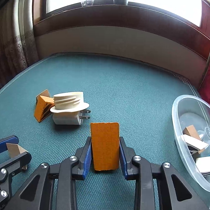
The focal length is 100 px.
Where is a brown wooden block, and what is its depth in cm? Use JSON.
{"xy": [190, 131], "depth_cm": 13.4}
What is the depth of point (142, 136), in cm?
14.7
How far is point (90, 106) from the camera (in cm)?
18.4
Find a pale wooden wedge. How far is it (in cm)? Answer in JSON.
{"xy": [43, 94], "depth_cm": 17.1}
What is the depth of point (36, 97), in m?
0.162
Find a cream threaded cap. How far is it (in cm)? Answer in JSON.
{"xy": [69, 103], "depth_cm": 13.3}
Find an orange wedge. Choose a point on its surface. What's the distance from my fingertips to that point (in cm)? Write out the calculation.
Where the fingertips would meet: pixel (107, 140), depth ~ 12.9 cm
Orange wedge: pixel (105, 145), depth ~ 10.1 cm
Ahead = object depth - fingertip depth = 10.1 - 12.9 = -2.8 cm
Right of the fingertips ~ -0.3 cm
Down from the fingertips ~ -0.3 cm
Total distance = sqrt(ahead**2 + right**2 + down**2) = sqrt((-2.8)**2 + (-0.3)**2 + (-0.3)**2) = 2.8 cm
